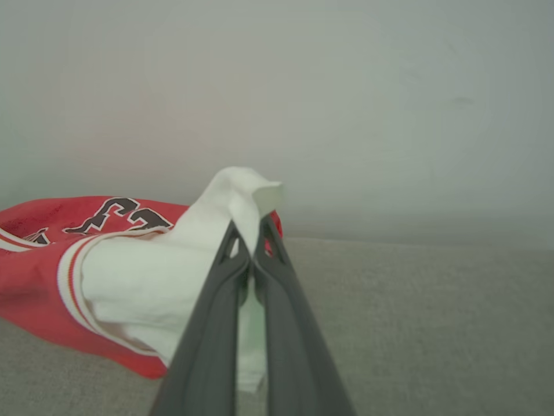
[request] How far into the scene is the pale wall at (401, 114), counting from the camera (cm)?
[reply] About 31.5 centimeters.
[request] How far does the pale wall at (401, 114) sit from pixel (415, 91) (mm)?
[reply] About 26 millimeters.
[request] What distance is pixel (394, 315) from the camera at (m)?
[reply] About 0.209 meters.
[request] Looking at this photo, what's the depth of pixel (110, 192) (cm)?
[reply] About 40.5 centimeters.
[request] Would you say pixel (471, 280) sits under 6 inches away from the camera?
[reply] Nope.
